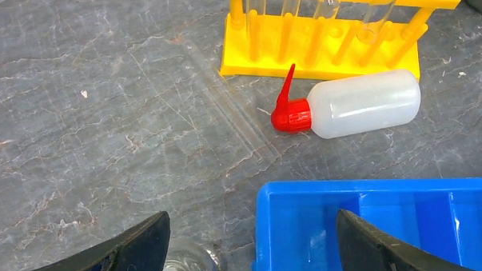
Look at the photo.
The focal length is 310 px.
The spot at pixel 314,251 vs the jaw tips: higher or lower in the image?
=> The spot at pixel 314,251 is lower in the image.
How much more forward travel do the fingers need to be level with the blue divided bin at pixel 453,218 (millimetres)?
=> 68 millimeters more.
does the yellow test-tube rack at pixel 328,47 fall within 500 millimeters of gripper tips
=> yes
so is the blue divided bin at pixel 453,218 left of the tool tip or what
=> no
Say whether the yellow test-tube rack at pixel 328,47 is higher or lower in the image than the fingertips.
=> In the image, the yellow test-tube rack at pixel 328,47 appears higher than the fingertips.
